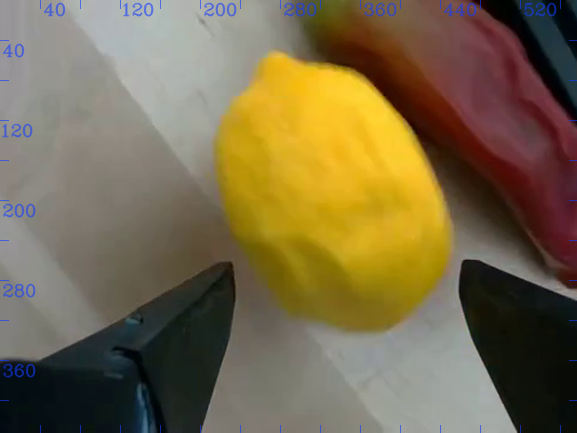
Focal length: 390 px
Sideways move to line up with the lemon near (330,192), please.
left: 0.6 centimetres
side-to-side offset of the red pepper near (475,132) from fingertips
right: 2.9 centimetres
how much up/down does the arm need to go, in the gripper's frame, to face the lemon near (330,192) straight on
up: 3.3 centimetres
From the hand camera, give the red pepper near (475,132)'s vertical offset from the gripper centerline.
up: 4.2 centimetres
